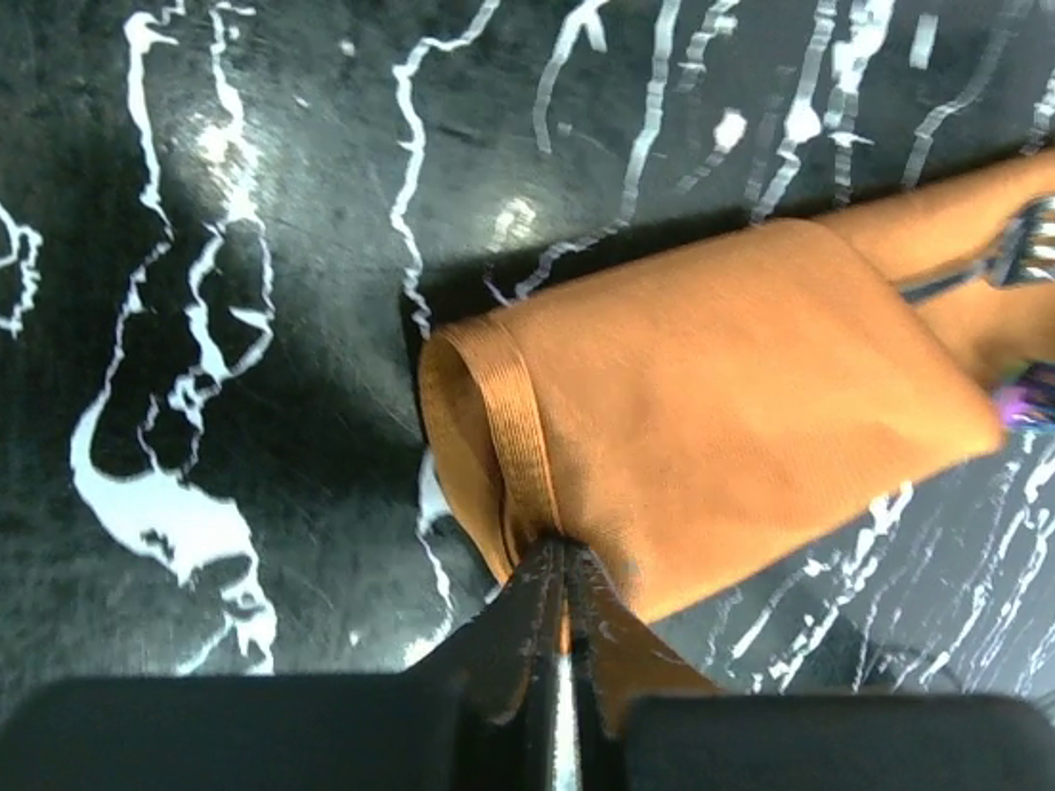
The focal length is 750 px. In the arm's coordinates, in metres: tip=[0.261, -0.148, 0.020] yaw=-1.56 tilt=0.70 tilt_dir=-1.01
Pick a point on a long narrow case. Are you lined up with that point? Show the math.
Long narrow case: at (719, 411)
Going straight down, the gripper lands at: (528, 527)
Gap right in the image ≈ 0.030 m
Gap up in the image ≈ 0.029 m
Image right, in the arm's axes = (cos(yaw), sin(yaw)) = (cos(-1.56), sin(-1.56)) = (0.011, -1.000)
Image up, in the arm's axes = (-sin(yaw), cos(yaw)) = (1.000, 0.011)
Move = gap right * image right + gap up * image up = 0.030 * (0.011, -1.000) + 0.029 * (1.000, 0.011) = (0.029, -0.030) m
New position = tip + move = (0.261, -0.148) + (0.029, -0.030) = (0.290, -0.178) m
Distance to move = sqrt(0.029^2 + (-0.030)^2) = 0.042 m
Lined up (within 0.02 m)? 0.042 >= 0.02, so no
